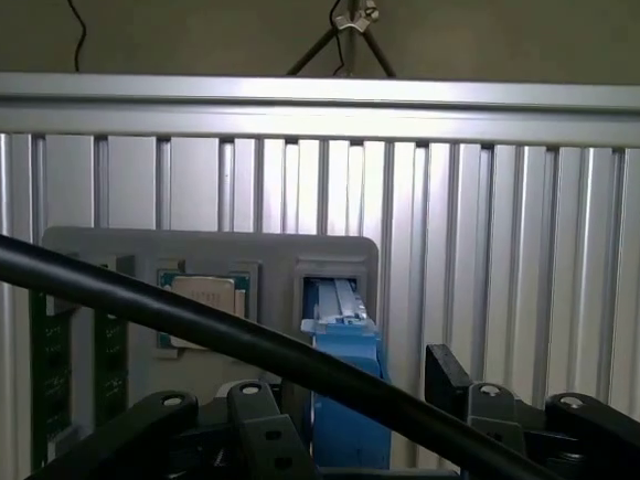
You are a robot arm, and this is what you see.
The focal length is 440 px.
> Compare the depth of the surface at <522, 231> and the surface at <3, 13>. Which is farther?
the surface at <3, 13>
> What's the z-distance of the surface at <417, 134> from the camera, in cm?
roughly 26.6 centimetres
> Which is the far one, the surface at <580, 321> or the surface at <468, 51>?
the surface at <468, 51>
